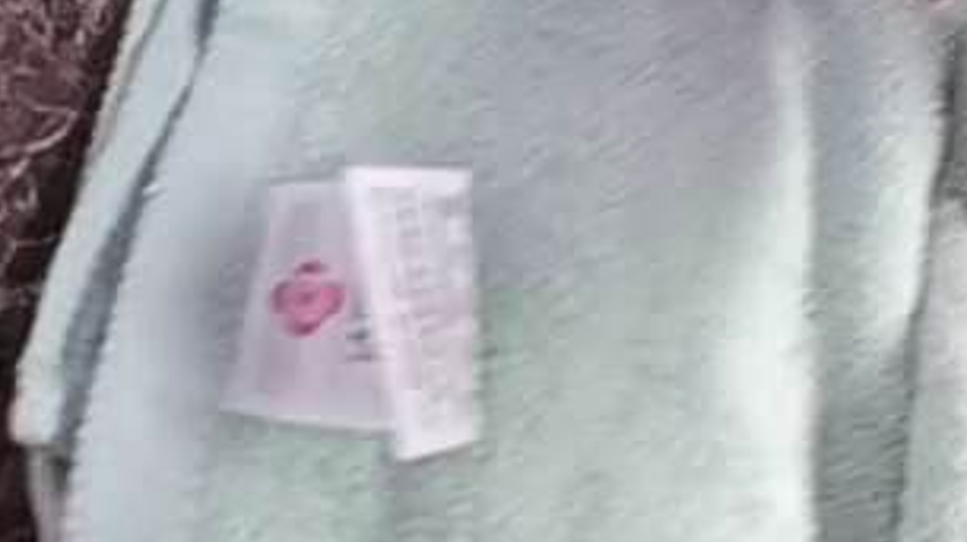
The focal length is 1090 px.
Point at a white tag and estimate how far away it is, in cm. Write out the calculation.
Position in the image: (410, 210)
Edge pixels: (406, 169), (423, 453)
Span in pixels = √((423 − 406)² + (453 − 169)²) = 285 px
True span ≈ 3.5 cm
Depth = focal length × true span / span in pixels = 1090 × 3.5 / 285 = 13.4 cm
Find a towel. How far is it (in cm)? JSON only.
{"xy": [784, 502], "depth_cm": 13.4}
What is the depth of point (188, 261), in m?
0.130
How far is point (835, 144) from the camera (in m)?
0.153
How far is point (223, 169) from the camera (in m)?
0.134
